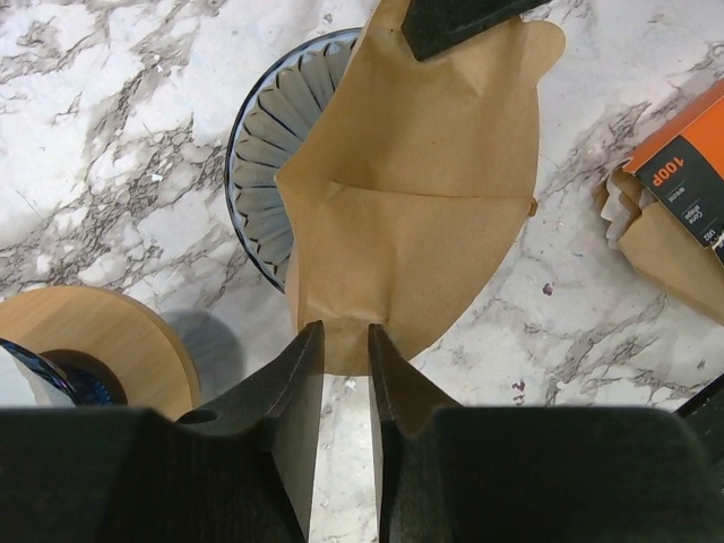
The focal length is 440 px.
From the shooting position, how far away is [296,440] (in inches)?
3.85

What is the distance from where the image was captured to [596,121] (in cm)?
35.1

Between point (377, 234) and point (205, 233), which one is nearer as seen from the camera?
point (377, 234)

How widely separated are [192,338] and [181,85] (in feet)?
0.658

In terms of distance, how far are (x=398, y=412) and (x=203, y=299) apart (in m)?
0.304

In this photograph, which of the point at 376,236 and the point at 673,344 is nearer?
the point at 376,236

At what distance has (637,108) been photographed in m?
0.352

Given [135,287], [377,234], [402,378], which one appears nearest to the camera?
[402,378]

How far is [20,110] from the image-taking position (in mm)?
348

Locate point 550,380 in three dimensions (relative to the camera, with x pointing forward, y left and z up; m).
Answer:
(0.350, -0.147, -0.082)

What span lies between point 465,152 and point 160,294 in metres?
0.288

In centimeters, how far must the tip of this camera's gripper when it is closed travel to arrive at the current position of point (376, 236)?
3.4

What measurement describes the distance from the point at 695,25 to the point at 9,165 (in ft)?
1.830

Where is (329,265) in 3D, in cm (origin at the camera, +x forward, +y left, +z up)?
(15.5, 1.3, 0.4)

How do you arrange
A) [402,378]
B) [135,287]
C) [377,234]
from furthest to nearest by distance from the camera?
[135,287]
[377,234]
[402,378]

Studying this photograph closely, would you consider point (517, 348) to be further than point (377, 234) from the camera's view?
Yes

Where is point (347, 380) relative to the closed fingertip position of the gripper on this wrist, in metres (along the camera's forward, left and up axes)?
(0.201, 0.007, -0.063)

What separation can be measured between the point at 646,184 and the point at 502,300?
4.98 inches

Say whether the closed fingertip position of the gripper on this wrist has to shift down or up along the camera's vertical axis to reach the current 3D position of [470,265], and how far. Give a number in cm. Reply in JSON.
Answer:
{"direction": "up", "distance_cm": 2.3}

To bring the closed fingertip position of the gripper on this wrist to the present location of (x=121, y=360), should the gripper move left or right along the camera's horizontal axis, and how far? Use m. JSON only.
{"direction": "left", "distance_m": 0.107}

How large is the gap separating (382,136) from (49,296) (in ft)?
0.573

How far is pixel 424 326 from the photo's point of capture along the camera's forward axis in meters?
0.160

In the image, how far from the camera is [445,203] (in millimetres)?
149

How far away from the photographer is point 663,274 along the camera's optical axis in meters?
0.315

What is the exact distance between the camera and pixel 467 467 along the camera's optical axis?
0.105 feet

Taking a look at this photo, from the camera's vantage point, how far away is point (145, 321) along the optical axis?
205 mm

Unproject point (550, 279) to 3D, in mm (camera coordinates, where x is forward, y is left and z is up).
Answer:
(351, -146, -2)
